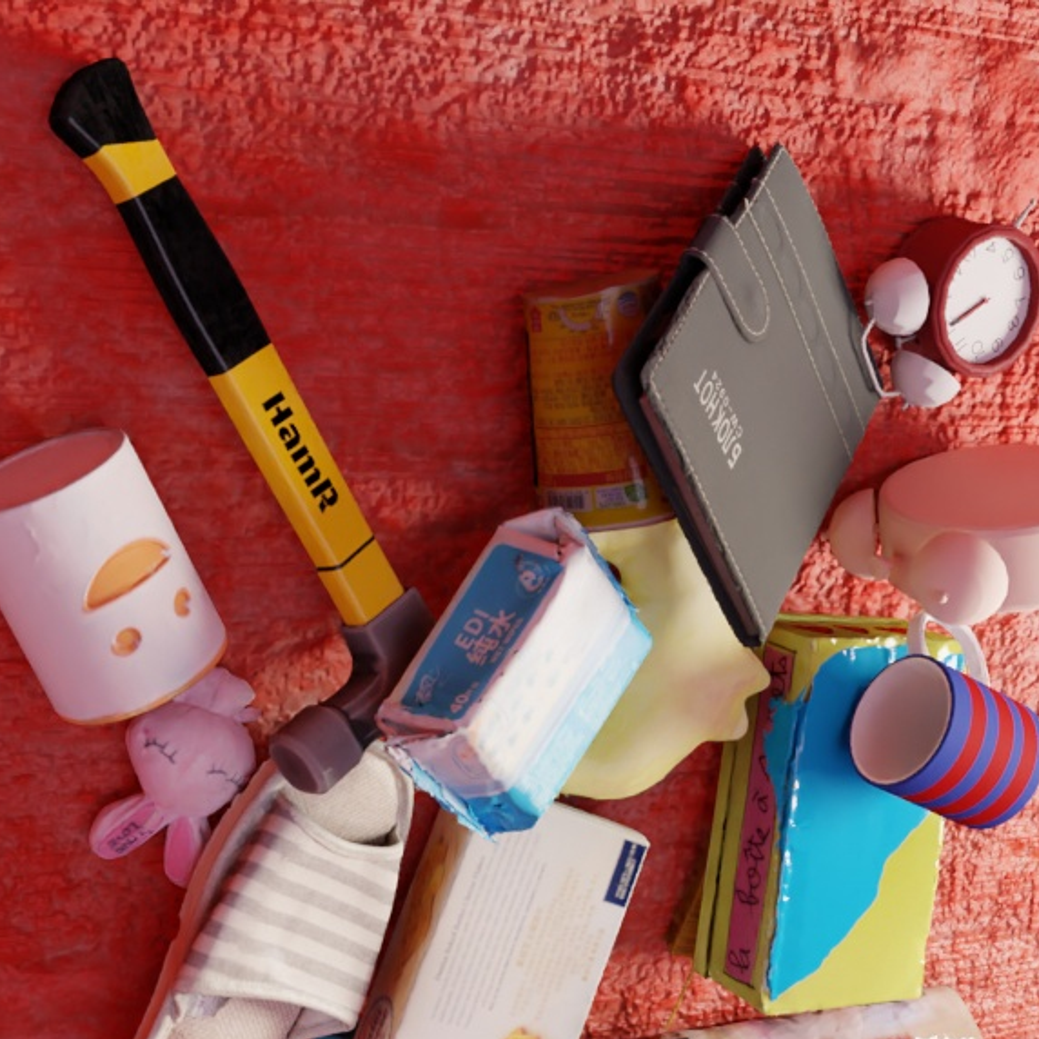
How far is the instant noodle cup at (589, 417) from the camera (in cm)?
81.1
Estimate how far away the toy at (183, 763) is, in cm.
79.9
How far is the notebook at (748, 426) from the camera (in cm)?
81.7
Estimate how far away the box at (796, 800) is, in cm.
96.2
